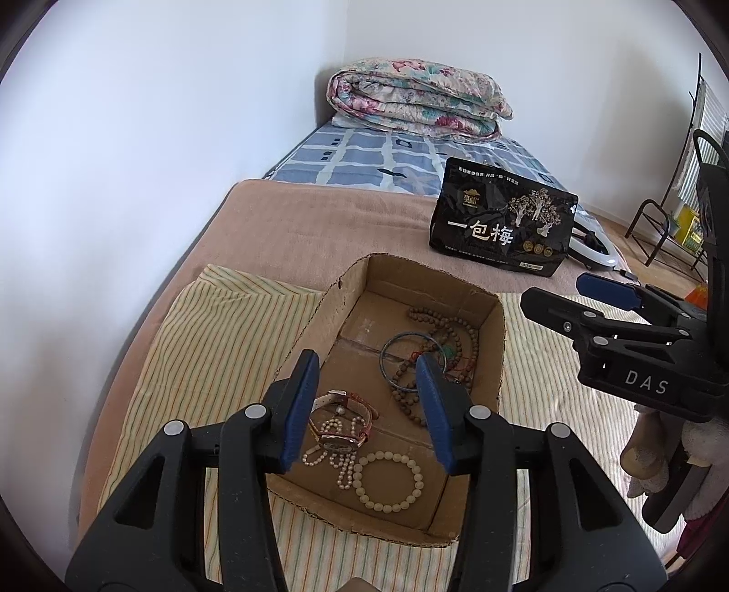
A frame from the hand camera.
From where the picture was taken, point (529, 230) is about 391 mm away.
The range from the camera to point (376, 386) is 269 mm.
From the viewpoint of this photo, point (483, 410) is 74 mm away.
In this image, the depth of point (419, 288) is roughly 330 mm.
From where the picture was taken, point (381, 478) is about 202 mm away.
